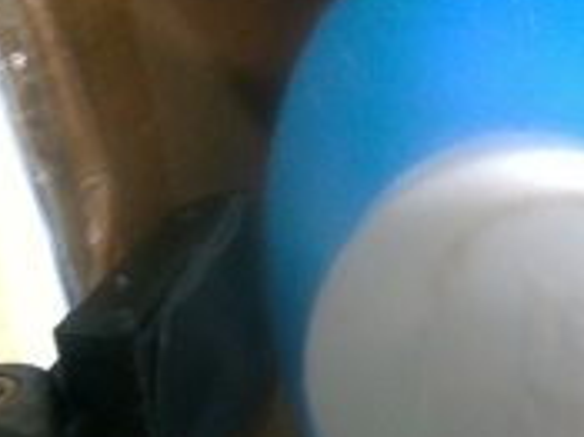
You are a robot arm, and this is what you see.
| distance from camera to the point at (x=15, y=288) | 297 mm |
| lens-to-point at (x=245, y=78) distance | 150 mm |
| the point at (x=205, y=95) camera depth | 127 mm |
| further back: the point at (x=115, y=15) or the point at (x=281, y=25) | The point at (x=281, y=25) |
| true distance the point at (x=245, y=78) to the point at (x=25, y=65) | 70 mm |
